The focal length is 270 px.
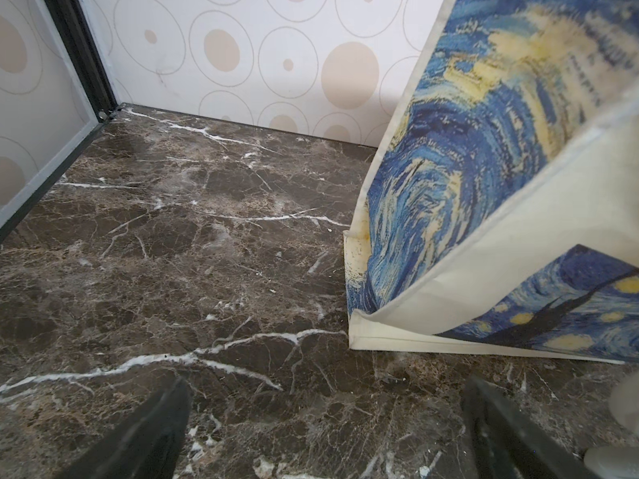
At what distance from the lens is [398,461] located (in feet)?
0.772

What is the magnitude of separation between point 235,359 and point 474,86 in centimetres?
28.0

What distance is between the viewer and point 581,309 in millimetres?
177

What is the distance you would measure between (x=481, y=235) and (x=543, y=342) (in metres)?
0.136

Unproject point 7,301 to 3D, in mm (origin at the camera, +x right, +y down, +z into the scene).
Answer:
(-295, 54, 261)

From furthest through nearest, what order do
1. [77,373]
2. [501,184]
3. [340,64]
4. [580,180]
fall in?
[340,64]
[77,373]
[501,184]
[580,180]

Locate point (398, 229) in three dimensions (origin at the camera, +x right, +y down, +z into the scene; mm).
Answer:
(68, -8, 232)

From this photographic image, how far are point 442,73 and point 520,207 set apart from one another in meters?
0.110

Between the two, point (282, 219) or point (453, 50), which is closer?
point (453, 50)

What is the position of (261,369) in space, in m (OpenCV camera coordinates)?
(-0.056, 0.117, 0.262)

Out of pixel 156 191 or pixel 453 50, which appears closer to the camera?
pixel 453 50

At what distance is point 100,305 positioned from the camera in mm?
273

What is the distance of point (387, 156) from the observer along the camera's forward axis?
259 mm

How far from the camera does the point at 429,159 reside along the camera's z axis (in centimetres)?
19.3

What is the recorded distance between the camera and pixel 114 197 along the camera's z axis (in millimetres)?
356

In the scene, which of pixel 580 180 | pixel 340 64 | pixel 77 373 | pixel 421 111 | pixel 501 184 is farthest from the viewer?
pixel 340 64

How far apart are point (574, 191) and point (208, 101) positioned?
56.1 centimetres

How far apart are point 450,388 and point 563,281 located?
17.1cm

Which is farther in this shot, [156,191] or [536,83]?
[156,191]

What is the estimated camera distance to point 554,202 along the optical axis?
12.2 cm

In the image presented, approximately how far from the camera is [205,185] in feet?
1.300

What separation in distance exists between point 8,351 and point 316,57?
51.9 cm

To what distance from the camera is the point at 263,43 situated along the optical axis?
1.482ft
